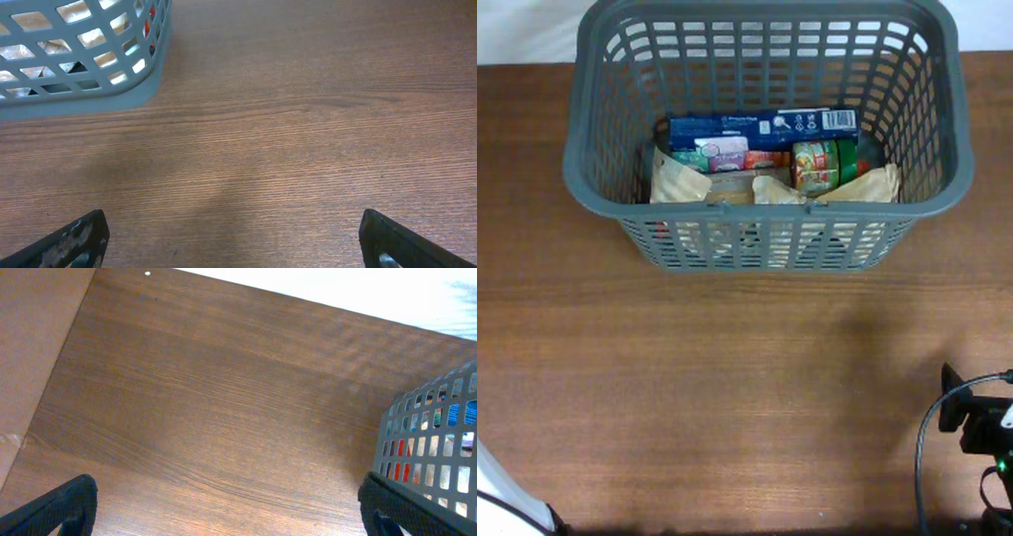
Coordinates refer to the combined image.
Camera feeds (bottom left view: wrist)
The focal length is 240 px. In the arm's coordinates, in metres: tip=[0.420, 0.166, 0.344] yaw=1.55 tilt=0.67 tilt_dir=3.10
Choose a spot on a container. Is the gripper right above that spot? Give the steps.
Container: pixel (431, 453)
Where the gripper would land: (235, 462)
Error right in the image ≈ 0.236 m
Error up in the image ≈ 0.016 m
Image right, in the arm's axes = (cos(yaw), sin(yaw)) = (cos(1.55), sin(1.55)) = (0.021, 1.000)
Image up, in the arm's axes = (-sin(yaw), cos(yaw)) = (-1.000, 0.021)
Move = error right × image right + error up × image up = 0.236 × (0.021, 1.000) + 0.016 × (-1.000, 0.021) = (-0.011, 0.236) m
Target = tip + move = (0.420, 0.166) + (-0.011, 0.236) = (0.409, 0.402) m
Distance to move = √((-0.011)² + 0.236²) = 0.236 m
Lined up (within 0.02 m)? 0.236 ≥ 0.02, so no
